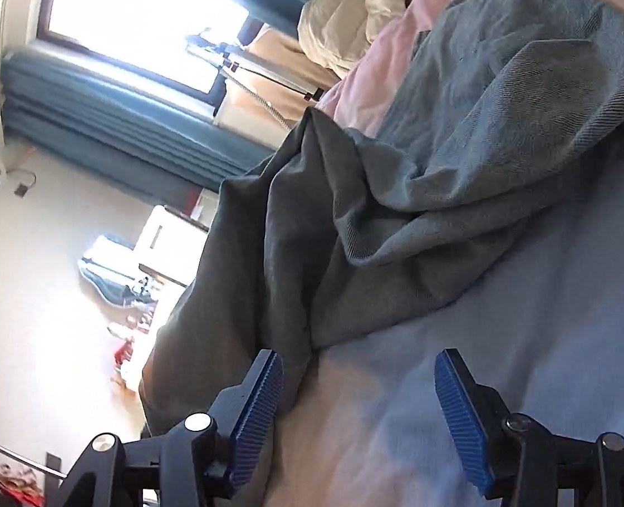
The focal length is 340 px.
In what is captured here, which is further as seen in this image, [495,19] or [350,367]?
[350,367]

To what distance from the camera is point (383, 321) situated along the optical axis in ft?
0.567

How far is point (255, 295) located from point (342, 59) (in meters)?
0.774

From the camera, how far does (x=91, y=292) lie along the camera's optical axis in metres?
1.555

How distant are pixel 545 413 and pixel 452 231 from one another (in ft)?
0.250

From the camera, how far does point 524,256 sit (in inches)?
4.36

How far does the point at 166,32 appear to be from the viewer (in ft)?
4.339

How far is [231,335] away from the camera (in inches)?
9.67

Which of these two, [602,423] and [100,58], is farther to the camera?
[100,58]

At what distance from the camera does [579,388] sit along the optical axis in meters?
0.073

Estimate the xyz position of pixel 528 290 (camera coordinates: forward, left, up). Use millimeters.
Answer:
(105, -78, -13)

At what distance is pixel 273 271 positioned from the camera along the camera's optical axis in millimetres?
226

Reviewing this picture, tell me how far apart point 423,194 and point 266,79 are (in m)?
1.237

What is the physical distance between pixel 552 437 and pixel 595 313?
0.044m

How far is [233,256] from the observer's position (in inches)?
9.60

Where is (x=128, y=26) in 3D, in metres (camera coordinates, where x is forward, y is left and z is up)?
(1.277, 0.986, 1.155)

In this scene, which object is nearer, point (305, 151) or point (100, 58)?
point (305, 151)

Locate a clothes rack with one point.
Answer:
[14, 483]
